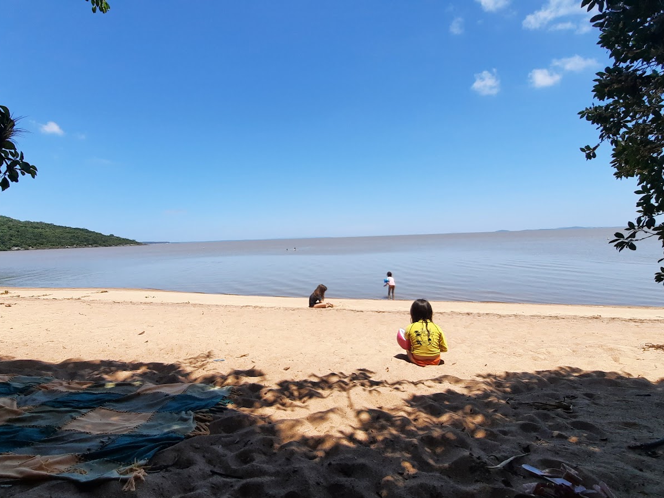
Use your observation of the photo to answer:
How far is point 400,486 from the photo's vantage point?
8.46 ft

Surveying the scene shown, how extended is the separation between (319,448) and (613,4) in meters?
3.94

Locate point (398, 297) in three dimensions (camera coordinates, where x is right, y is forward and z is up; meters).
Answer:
(2.98, 17.54, -2.26)

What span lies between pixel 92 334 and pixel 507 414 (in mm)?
7608

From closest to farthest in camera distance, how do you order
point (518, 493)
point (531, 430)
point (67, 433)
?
point (518, 493), point (67, 433), point (531, 430)

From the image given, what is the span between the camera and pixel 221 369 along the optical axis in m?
5.35

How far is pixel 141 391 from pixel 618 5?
5431mm

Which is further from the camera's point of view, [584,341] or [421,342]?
[584,341]

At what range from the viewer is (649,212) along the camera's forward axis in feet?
11.6

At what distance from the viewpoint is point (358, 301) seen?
16175mm

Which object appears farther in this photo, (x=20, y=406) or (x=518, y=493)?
(x=20, y=406)

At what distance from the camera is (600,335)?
8701mm

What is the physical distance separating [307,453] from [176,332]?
231 inches

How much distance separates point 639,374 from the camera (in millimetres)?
5684

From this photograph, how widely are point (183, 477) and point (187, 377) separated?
258 centimetres

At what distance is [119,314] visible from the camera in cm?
1004

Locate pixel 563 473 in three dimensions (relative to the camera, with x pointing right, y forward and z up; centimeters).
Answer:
(154, 266, -151)

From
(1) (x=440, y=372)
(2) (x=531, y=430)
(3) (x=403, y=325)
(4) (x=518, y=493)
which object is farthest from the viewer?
(3) (x=403, y=325)

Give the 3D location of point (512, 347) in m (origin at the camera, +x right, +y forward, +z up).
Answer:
(3.41, 7.51, -1.89)

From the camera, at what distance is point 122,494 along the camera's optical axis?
226 cm

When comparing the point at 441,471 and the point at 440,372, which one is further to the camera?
the point at 440,372

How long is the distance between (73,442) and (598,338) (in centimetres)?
944

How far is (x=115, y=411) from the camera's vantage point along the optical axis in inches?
139
